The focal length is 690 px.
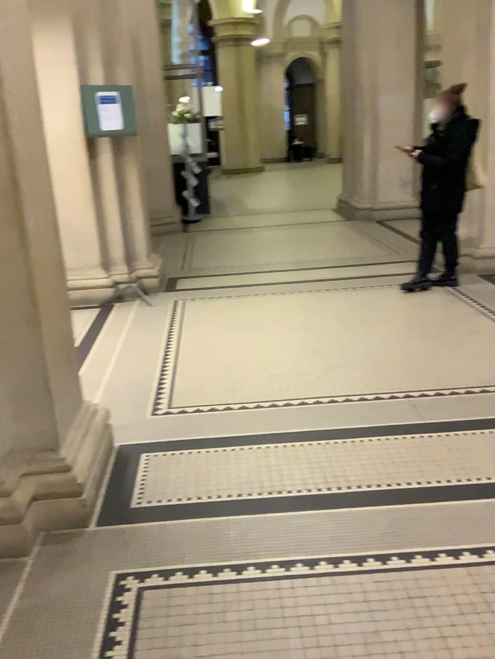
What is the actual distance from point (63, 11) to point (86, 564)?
221cm

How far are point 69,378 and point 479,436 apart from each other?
185 cm

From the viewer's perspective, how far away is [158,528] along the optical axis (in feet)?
8.40

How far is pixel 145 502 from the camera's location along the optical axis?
2.74 meters

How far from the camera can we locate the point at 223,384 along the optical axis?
13.0 ft

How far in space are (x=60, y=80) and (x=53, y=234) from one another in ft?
2.26

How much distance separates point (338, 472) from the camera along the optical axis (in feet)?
9.52

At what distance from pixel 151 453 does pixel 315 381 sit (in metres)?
1.16

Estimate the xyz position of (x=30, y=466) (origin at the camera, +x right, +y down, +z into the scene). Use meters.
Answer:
(-0.81, 0.51, 2.56)

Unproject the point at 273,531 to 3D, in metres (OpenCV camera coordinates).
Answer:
(0.09, 0.73, 2.49)

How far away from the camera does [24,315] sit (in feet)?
8.45

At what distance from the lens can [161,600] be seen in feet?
7.06

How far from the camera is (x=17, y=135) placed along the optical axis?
2.36 metres

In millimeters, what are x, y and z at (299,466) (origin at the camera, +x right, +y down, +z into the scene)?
(224, 593, 2986)

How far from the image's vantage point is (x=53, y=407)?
8.65 feet

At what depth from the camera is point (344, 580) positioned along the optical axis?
2.19 m

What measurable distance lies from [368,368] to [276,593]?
6.97 feet

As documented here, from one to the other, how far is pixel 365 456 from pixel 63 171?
1814 mm
